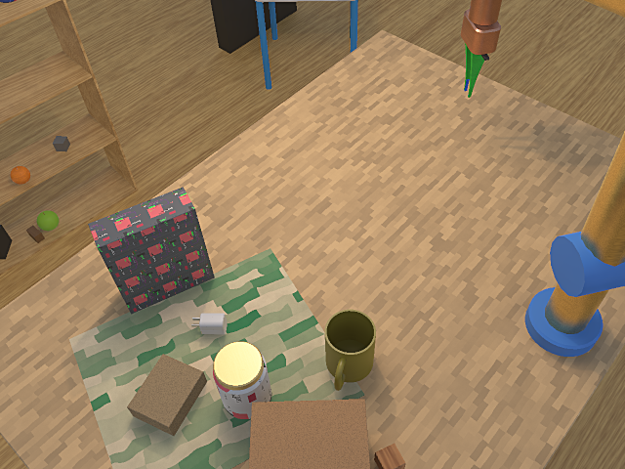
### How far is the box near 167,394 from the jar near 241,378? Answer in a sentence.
It's about 15.3 cm.

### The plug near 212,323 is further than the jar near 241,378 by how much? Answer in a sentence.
I'd say 15.7 cm.

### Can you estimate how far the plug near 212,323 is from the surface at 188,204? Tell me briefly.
Roughly 20.9 cm.

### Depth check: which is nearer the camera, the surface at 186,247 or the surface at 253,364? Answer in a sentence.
It looks like the surface at 253,364 is nearer.

